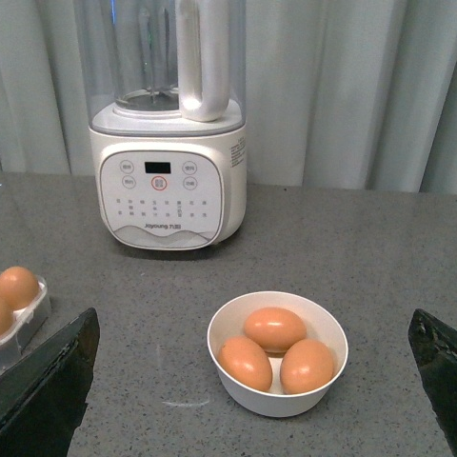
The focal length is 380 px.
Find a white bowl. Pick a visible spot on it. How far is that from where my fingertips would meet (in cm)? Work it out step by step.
Where the fingertips would meet: pixel (245, 318), depth ≈ 10.0 cm
White bowl: pixel (270, 404), depth ≈ 29.2 cm
Ahead = object depth - fingertip depth = 29.2 - 10.0 = 19.2 cm
Right of the fingertips ≈ 3.5 cm
Down from the fingertips ≈ 10.9 cm
Total distance = √(ahead² + right² + down²) = √(19.2² + 3.5² + 10.9²) = 22.4 cm
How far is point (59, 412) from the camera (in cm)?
8.0
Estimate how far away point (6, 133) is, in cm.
73.8
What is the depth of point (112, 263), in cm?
50.7
